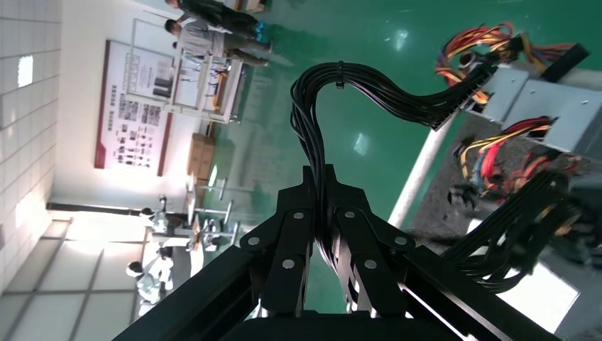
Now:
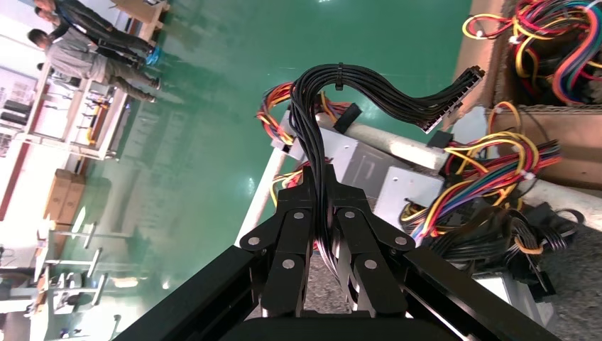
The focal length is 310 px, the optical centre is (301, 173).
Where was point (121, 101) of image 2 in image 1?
[238, 69]
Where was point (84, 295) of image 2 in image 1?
[222, 238]
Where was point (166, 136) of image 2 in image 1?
[280, 97]
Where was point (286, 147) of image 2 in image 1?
[477, 106]
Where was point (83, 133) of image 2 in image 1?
[209, 100]
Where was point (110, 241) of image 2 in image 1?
[238, 194]
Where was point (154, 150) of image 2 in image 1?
[270, 111]
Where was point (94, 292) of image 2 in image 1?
[231, 236]
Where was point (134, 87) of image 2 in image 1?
[249, 53]
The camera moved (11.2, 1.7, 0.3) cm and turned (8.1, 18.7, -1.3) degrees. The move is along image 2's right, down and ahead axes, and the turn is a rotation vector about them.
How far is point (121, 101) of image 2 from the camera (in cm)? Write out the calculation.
Match in image 1: (238, 69)
Lens distortion: small
Corrected for the turn = (238, 69) rotated by (-8.1, -18.7, 1.3) degrees = (128, 103)
Disparity in x = 128 - 121 = 7 px, too small to triangulate
Depth ~ 441.1 cm
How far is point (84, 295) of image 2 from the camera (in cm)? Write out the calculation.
Match in image 1: (222, 238)
Lens distortion: small
Corrected for the turn = (222, 238) rotated by (-8.1, -18.7, 1.3) degrees = (90, 297)
Disparity in x = 90 - 84 = 6 px, too small to triangulate
Depth ~ 391.2 cm
